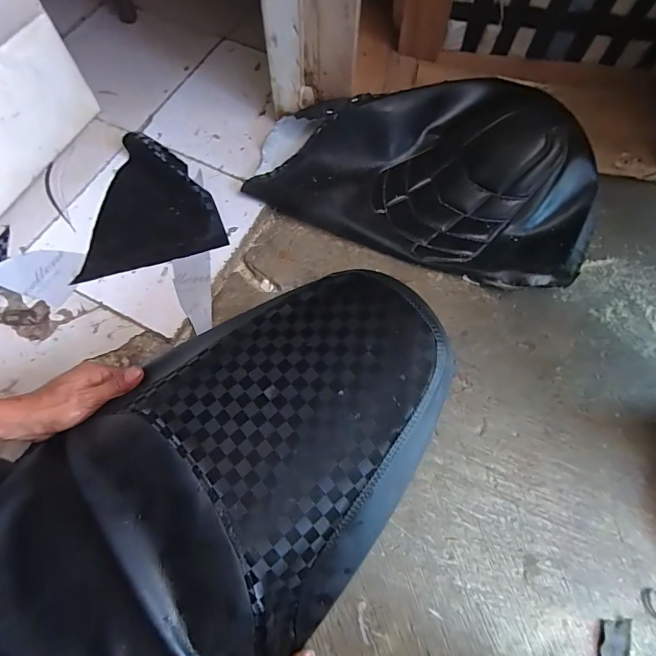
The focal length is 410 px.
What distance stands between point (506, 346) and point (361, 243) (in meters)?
0.267

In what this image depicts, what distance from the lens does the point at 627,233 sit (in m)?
0.650

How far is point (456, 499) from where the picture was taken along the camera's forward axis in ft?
1.650

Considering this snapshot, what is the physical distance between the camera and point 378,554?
0.482 m

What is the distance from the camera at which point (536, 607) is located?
0.457m

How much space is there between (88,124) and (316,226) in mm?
461

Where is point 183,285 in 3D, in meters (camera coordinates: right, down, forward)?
(-0.220, -0.064, 0.617)

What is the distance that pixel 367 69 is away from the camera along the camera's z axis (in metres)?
0.738

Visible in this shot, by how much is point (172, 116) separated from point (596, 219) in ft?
2.468

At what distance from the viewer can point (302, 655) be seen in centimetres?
38.7

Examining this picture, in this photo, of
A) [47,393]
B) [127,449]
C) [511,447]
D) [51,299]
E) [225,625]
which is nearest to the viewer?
[225,625]

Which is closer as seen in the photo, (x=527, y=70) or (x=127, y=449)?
(x=127, y=449)

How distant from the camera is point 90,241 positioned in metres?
0.642

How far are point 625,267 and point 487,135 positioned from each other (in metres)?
0.296

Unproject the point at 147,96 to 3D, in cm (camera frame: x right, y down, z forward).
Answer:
(-33.8, -43.3, 76.1)

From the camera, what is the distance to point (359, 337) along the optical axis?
38.3 centimetres

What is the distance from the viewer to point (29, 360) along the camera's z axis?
56.9 centimetres

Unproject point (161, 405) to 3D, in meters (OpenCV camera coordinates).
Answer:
(-0.160, 0.075, 0.392)

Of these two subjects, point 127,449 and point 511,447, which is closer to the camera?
point 127,449

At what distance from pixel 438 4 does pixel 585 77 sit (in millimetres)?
296

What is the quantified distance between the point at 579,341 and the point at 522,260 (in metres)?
0.141

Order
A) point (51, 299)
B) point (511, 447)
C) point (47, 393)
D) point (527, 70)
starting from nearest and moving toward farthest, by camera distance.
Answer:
1. point (47, 393)
2. point (511, 447)
3. point (51, 299)
4. point (527, 70)

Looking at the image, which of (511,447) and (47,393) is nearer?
(47,393)
